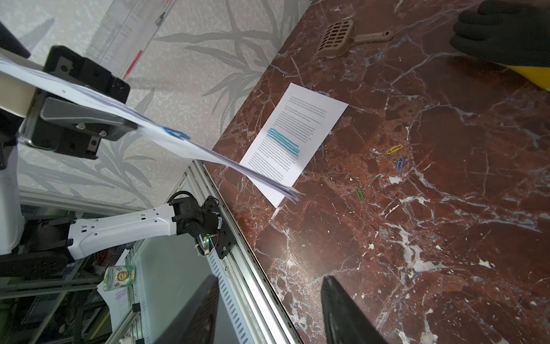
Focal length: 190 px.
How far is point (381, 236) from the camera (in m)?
0.352
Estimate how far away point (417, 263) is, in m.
0.314
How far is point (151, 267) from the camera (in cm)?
76.5
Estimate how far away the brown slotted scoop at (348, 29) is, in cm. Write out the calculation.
Actual size ≈ 6.6 cm
Edges: (346, 20), (353, 45)
Size in pixels = √((353 - 346)² + (45 - 20)²) = 26 px
Depth = focal length × actual size / size in pixels = 190 × 6.6 / 26 = 48.2 cm
